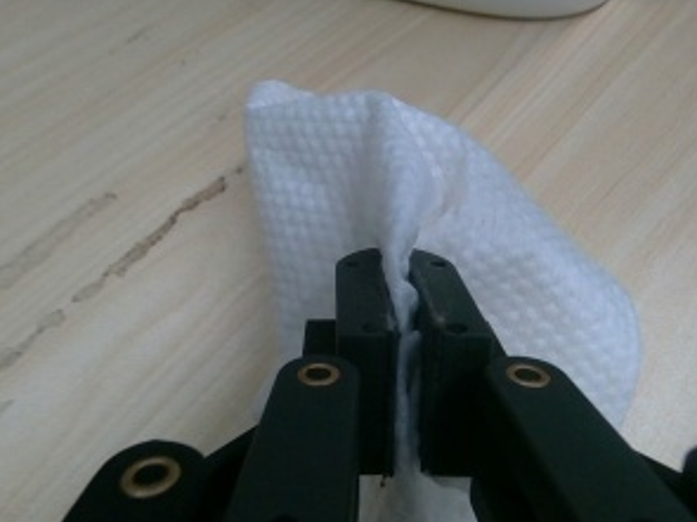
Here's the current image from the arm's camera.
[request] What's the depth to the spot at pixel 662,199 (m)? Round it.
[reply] 0.18
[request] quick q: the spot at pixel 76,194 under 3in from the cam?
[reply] no
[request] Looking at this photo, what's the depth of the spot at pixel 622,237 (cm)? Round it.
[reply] 17
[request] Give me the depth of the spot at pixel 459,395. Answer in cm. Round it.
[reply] 8
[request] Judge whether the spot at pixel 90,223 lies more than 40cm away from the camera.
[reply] no
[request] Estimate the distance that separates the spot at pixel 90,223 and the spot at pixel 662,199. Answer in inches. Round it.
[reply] 8
